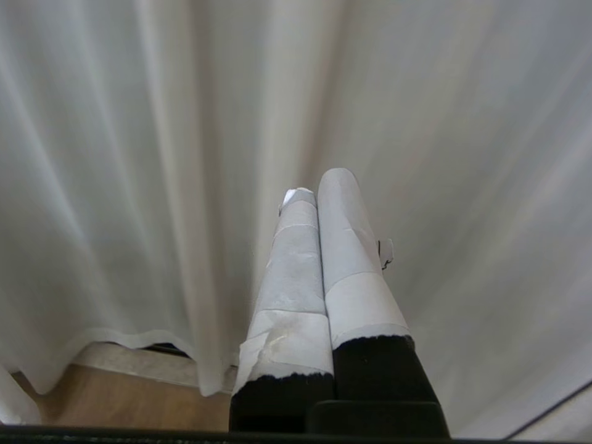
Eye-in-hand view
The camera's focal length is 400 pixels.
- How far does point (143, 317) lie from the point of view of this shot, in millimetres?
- Its depth is about 1004 millimetres.
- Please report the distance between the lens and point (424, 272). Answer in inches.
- That's 30.4 inches.
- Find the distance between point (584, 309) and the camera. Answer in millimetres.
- Maybe 581 millimetres.
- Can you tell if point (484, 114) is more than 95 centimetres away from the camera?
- No.
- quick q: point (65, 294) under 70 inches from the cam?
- Yes.
